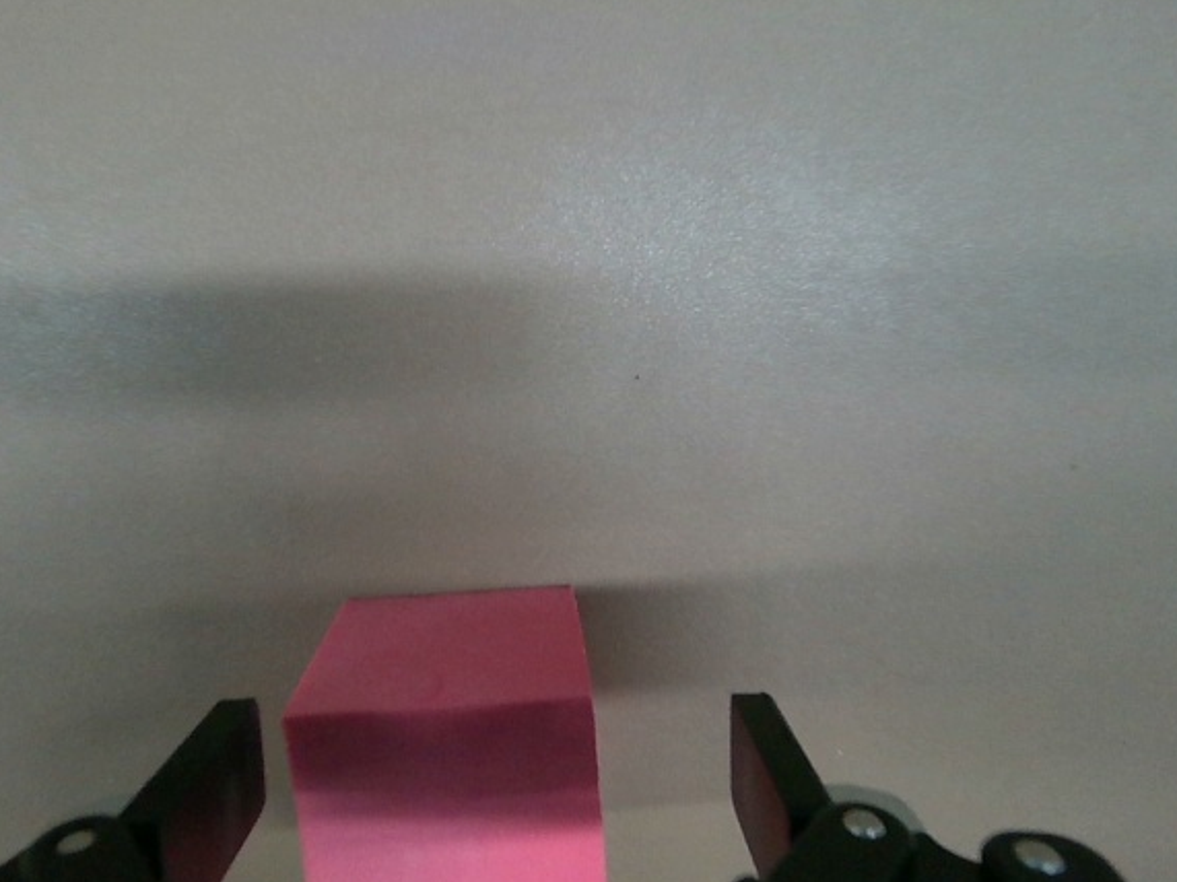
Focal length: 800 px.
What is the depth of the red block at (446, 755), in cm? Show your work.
Real span ≈ 5.7 cm
Endpoints: (291, 765), (594, 746)
Apparent span = √((594 − 291)² + (765 − 746)²) = 304 px
Distance = focal length × real span / apparent span = 800 × 5.7 / 304 = 15.0 cm
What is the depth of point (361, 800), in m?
0.150
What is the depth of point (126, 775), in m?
0.212
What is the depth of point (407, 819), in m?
0.150
